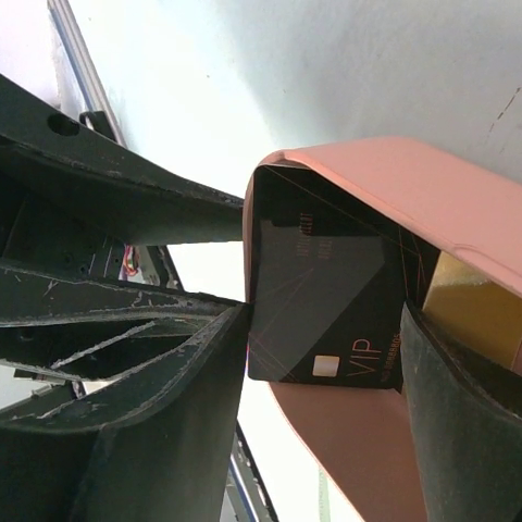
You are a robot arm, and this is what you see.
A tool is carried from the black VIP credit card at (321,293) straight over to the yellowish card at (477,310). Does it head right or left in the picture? right
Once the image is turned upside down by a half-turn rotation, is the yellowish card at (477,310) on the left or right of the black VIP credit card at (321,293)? left
